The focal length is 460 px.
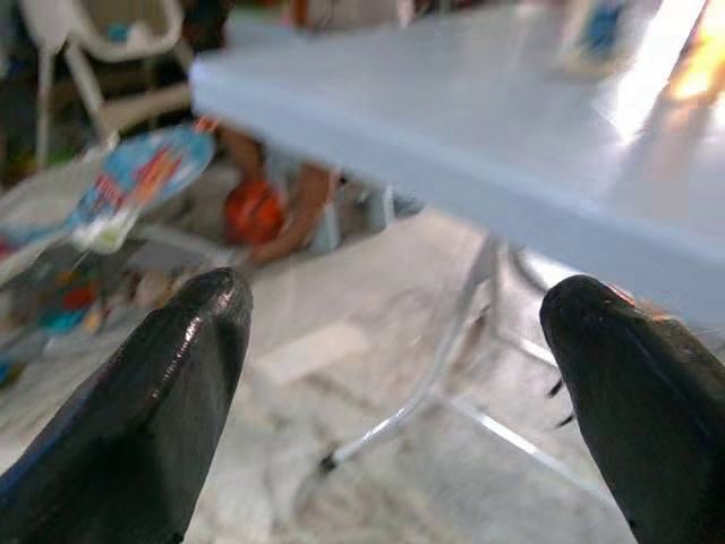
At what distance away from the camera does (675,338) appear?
0.069m

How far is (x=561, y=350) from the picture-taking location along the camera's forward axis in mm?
97

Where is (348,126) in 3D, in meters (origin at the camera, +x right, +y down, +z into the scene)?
(-0.009, -0.095, 0.313)

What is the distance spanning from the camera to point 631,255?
22.7 centimetres

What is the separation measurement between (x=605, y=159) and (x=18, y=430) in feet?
3.685

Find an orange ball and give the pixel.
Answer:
(253,210)

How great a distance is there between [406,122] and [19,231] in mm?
1251

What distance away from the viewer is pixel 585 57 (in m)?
0.405

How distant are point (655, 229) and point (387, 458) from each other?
80.1 cm

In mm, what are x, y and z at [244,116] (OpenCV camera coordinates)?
(-101, -127, 393)

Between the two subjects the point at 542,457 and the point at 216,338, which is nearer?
the point at 216,338

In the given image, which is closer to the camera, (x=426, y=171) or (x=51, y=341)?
(x=426, y=171)

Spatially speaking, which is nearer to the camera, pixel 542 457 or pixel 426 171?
pixel 426 171

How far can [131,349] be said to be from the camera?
0.067 m

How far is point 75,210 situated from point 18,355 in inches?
15.75

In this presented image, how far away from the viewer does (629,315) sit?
76 mm

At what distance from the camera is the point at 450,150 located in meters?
0.271

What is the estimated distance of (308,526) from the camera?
0.817 m
